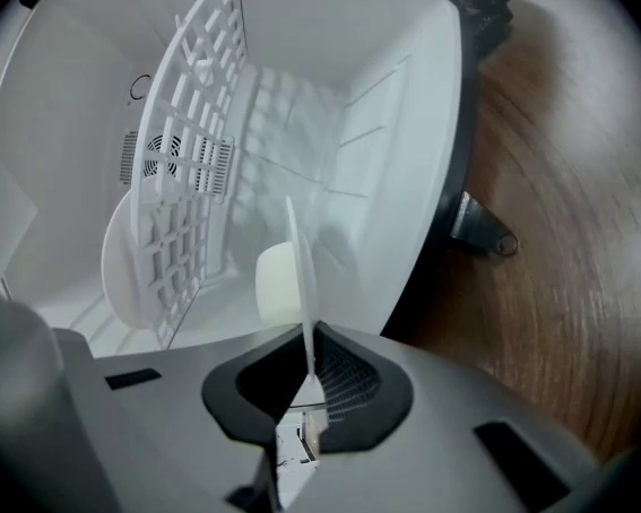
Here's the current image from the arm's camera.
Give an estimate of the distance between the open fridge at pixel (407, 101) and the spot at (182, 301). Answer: 30.8cm
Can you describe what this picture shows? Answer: A gripper holds a thin white plate-like object inside an open, white, fridge-like compartment with a grid shelf, next to a brown wood-look surface.
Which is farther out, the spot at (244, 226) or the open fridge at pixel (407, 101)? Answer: The spot at (244, 226)
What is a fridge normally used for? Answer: It is used to keep food and drinks cold.
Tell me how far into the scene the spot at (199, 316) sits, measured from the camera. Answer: 18.6cm
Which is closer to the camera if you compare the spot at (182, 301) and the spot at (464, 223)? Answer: The spot at (464, 223)
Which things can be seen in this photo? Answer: A grey and black gripper, a thin white plate-like object, a cream-coloured block, a white grid shelf, a white compartment, a metal bracket and a brown wood-look surface.
